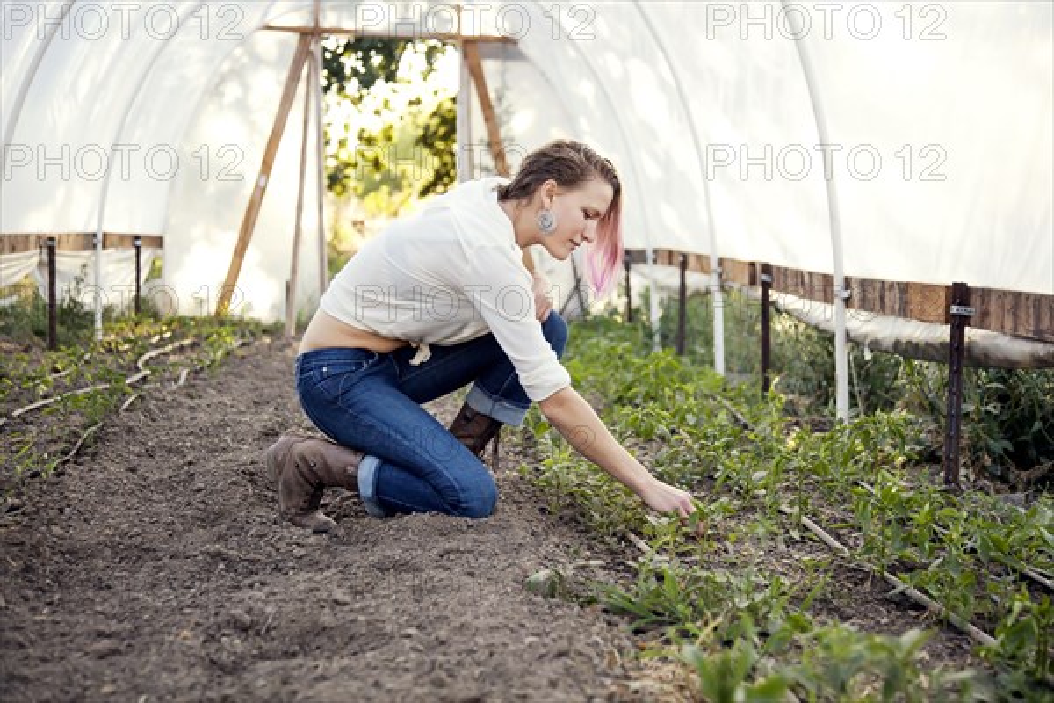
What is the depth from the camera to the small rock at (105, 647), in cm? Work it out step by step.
Edge pixels: (90, 653), (121, 644)
Real span across the view ≈ 6.5 cm
Apparent span = sqrt((121 - 90)^2 + (653 - 644)^2) = 32 px
Focal length ≈ 1230 px
Distance from the camera = focal length * real span / apparent span = 1230 * 6.5 / 32 = 249.8 cm
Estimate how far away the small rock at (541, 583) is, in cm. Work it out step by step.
Edge pixels: (524, 583), (563, 583)
Real span across the view ≈ 8.8 cm
Apparent span = 563 - 524 = 39 px
Distance from the camera = focal length * real span / apparent span = 1230 * 8.8 / 39 = 277.5 cm
